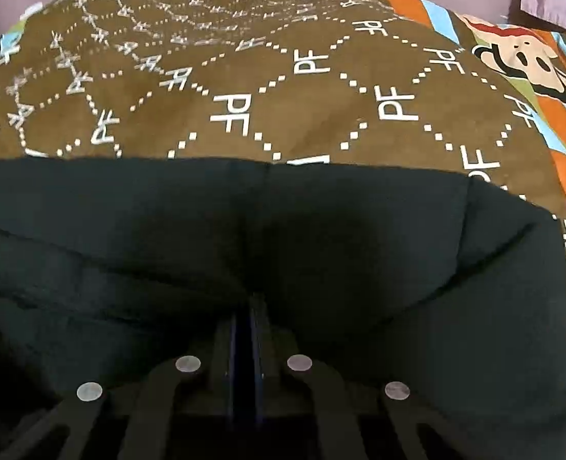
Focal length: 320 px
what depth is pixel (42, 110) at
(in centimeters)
Approximately 20.3 cm.
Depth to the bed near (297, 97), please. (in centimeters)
It's roughly 18.8 cm from the lens.
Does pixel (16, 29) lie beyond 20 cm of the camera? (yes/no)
Yes.
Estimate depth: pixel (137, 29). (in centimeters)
Around 37.9 cm.
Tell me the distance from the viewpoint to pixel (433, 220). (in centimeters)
I'd estimate 10.8 cm.
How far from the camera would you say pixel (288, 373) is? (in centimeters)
Estimated at 7.5 cm.
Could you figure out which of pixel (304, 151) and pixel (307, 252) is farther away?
That's pixel (304, 151).
